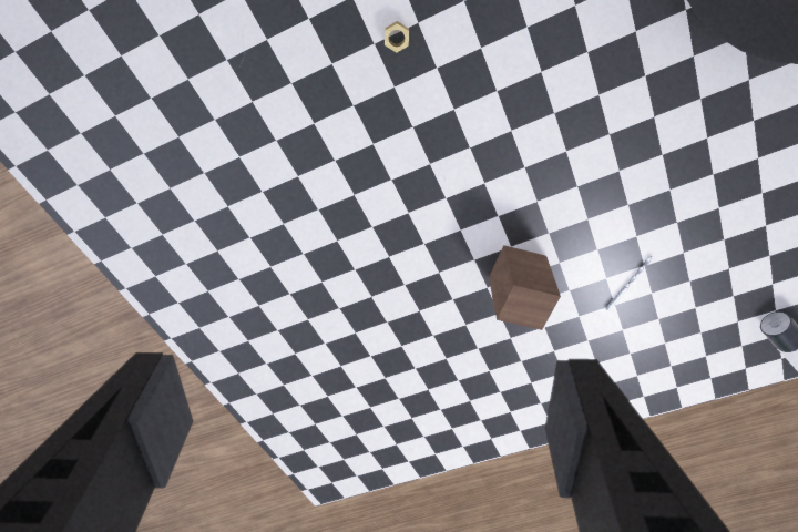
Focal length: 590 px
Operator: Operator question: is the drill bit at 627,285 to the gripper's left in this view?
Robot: Nope
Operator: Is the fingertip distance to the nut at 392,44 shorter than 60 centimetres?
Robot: Yep
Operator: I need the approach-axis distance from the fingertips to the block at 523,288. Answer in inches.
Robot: About 8.6 inches, forward only.
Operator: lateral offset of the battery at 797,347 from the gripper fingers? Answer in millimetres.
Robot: 280 millimetres to the right, more or less.
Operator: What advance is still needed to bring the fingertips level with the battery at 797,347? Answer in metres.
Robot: Close to 0.251 metres.
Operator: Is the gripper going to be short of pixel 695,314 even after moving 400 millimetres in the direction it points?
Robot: Nope
